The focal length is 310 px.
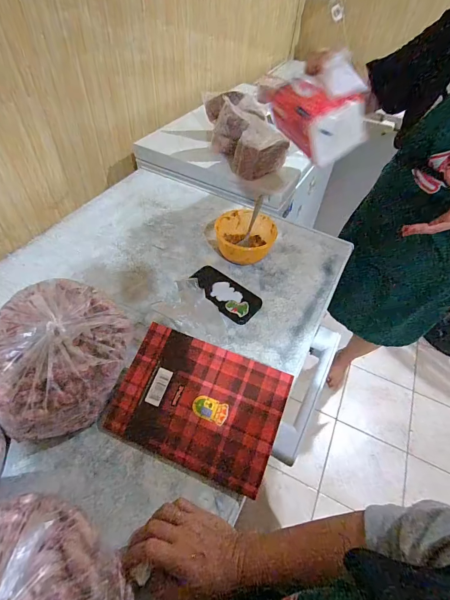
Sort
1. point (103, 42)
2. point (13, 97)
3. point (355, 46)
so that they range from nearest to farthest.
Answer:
point (13, 97), point (103, 42), point (355, 46)

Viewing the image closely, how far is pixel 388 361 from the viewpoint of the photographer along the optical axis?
1.522 m

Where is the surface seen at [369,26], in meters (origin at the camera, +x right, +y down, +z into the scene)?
(0.768, -1.456, 1.657)

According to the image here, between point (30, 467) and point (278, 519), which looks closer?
point (30, 467)

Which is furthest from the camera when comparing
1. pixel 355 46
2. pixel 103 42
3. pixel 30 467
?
pixel 355 46

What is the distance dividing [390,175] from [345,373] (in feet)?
3.006

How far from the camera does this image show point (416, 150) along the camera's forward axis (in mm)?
766

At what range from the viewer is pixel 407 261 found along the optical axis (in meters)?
0.924

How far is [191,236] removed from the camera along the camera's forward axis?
2.529 feet

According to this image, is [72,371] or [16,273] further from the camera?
[16,273]

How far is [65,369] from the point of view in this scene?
434 millimetres

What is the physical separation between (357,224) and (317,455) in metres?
0.901

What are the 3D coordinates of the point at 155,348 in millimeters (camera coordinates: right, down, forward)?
(-112, 78, 502)

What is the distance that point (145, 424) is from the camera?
0.468 m

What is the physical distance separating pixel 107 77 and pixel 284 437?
106.8cm

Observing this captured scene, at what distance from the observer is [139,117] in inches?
42.93

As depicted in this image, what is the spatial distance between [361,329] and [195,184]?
2.463 feet

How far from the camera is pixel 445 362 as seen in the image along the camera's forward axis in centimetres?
154.8

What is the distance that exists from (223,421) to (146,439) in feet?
0.384

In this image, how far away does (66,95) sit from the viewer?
83.1cm

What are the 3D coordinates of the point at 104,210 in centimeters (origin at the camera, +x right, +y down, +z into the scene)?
(-30.8, -23.0, 80.1)

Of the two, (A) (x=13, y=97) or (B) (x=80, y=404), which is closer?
(B) (x=80, y=404)

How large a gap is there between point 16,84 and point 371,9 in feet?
6.145
